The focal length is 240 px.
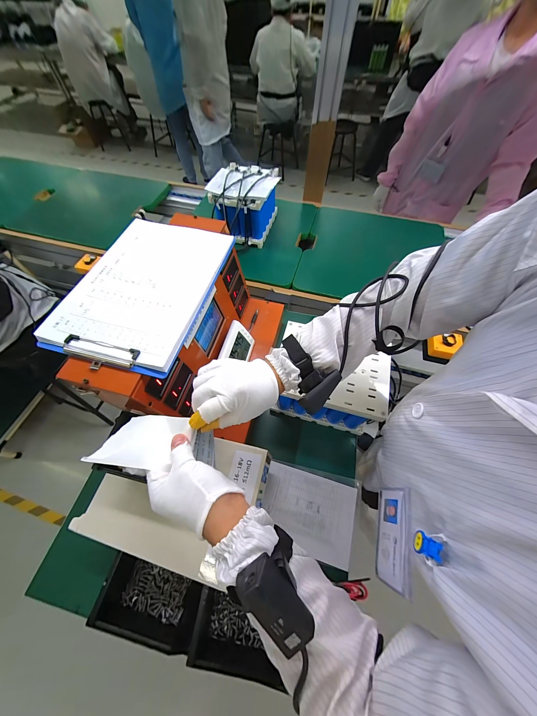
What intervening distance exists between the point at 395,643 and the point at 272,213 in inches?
44.86

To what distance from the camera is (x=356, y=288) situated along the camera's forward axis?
1.070 m

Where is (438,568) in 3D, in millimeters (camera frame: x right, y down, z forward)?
(141, 175, 199)

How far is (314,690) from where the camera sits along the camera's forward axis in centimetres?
19.9

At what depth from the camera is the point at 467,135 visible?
915mm

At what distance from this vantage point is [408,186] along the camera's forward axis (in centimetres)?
118.0

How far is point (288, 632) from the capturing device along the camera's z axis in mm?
189

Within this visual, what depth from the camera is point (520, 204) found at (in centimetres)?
22.4

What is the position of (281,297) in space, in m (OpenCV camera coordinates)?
(0.044, -0.201, 0.800)

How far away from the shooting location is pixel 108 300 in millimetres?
396

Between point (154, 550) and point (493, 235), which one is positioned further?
point (154, 550)

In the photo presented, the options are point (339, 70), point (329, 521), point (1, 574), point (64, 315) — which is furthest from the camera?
point (1, 574)

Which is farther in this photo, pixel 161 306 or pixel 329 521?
pixel 329 521

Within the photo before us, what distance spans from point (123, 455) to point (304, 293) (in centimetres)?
65.9

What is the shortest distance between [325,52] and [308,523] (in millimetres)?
1543

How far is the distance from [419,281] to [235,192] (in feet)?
2.311

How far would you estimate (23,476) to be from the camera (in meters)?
1.266

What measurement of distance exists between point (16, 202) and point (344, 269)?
1937 mm

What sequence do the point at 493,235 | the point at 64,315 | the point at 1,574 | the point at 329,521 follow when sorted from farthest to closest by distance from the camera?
the point at 1,574, the point at 329,521, the point at 64,315, the point at 493,235

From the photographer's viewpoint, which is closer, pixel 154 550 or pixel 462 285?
pixel 462 285

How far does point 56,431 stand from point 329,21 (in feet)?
7.537

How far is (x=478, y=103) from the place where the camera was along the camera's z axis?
0.883 meters

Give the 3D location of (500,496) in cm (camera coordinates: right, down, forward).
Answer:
(16.9, 10.1, 17.4)
